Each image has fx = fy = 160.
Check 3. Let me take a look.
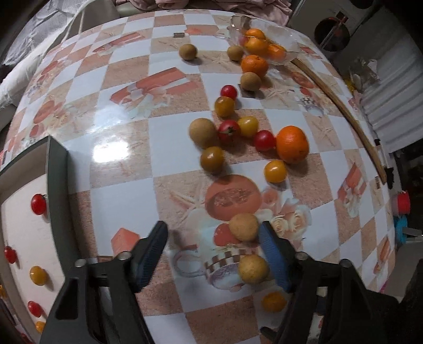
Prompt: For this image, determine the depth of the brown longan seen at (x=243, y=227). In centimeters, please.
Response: 12.0

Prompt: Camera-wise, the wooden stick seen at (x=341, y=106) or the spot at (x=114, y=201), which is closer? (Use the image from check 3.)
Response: spot at (x=114, y=201)

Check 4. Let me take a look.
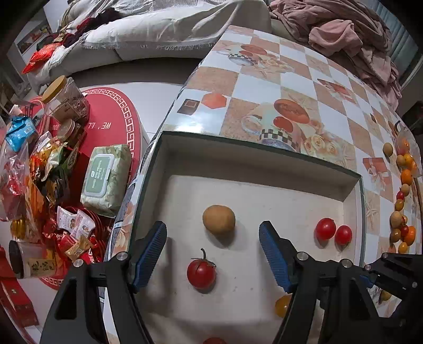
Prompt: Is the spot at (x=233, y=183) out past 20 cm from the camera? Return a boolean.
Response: False

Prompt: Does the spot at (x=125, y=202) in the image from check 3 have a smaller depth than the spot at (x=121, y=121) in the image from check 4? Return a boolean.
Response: True

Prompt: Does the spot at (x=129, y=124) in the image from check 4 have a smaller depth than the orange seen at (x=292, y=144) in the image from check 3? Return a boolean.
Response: False

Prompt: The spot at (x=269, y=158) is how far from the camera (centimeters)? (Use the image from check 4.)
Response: 13.7

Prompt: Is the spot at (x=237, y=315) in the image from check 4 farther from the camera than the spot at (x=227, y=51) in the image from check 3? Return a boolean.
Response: False

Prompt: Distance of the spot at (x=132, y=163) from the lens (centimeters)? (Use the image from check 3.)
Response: 13.7

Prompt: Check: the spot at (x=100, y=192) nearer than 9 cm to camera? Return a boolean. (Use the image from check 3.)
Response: False

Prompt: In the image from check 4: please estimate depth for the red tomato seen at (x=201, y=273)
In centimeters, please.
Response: 10.4

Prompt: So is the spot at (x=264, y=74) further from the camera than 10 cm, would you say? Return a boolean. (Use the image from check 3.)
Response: True

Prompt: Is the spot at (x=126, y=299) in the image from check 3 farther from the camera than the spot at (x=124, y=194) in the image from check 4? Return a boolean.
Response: False

